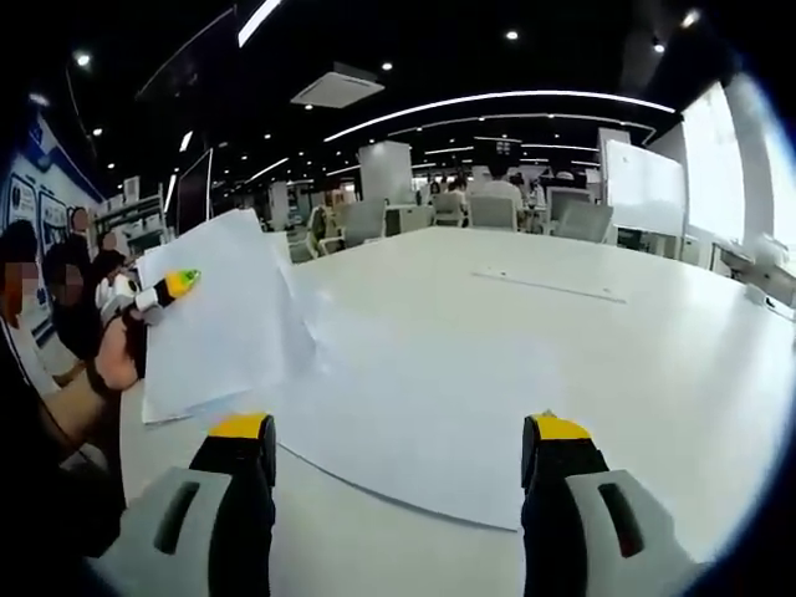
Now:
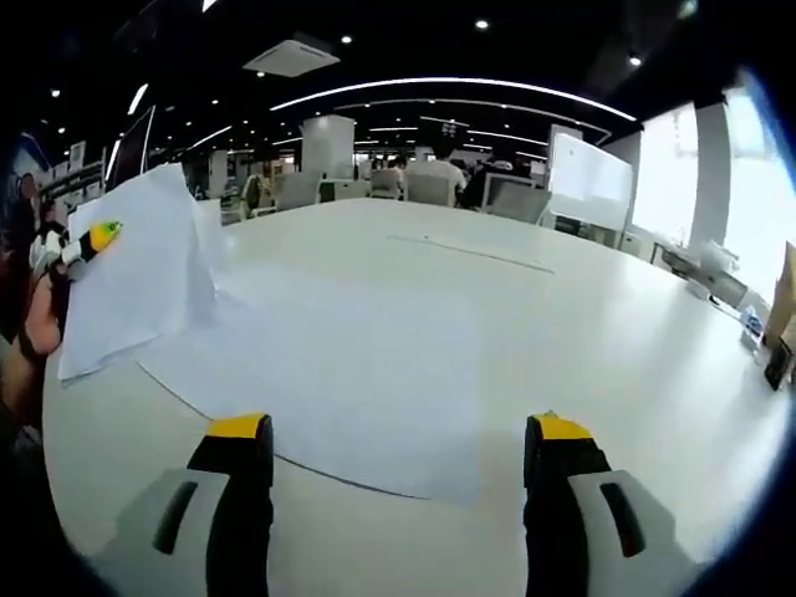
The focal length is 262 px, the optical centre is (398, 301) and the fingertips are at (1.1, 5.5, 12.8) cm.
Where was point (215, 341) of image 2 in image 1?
[318, 395]
